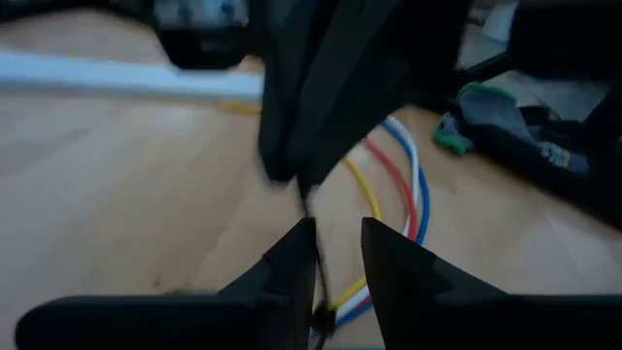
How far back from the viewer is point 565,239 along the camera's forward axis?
268 millimetres

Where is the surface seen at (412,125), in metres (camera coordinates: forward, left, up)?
(0.380, -0.120, 0.062)

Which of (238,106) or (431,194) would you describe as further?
(238,106)

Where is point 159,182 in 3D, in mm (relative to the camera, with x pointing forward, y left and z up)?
(210, 103, -3)

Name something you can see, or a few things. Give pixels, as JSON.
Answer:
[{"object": "ziptie", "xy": [325, 318]}, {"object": "cables", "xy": [402, 182]}]

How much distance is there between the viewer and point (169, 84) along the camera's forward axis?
0.300m

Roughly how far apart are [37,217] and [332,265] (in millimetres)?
166

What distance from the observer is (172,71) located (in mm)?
320

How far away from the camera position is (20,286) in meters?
0.141

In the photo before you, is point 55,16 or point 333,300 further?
point 55,16

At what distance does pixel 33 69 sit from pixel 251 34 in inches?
9.62

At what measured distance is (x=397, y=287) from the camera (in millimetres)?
75

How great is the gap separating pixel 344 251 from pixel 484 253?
0.364ft

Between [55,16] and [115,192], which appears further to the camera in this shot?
[55,16]

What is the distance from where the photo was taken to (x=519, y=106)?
15.15 inches

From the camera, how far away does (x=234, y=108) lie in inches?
12.27

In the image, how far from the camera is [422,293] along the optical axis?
62mm

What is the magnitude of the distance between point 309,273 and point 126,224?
145 mm
